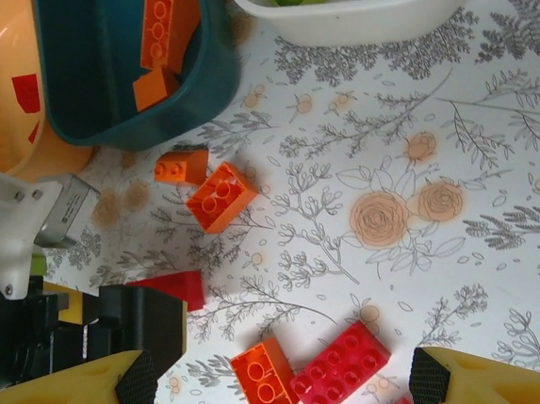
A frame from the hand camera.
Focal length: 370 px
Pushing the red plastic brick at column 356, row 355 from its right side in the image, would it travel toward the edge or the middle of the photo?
the middle

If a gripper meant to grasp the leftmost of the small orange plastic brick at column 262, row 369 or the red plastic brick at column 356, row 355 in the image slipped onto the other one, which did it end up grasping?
the red plastic brick

